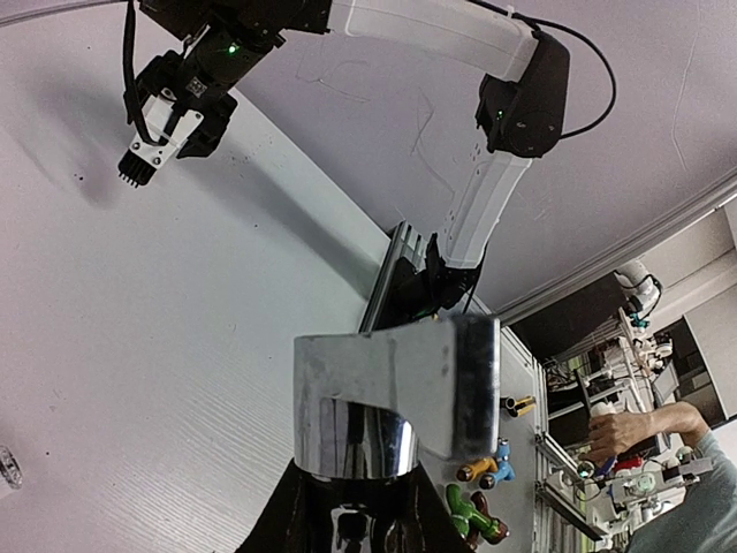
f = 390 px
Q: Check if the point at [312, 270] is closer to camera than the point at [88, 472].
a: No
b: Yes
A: a
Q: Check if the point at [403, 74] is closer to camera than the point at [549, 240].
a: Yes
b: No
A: a
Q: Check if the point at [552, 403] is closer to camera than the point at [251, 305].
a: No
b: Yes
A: a
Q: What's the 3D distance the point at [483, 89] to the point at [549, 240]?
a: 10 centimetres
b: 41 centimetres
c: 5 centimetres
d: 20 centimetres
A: b
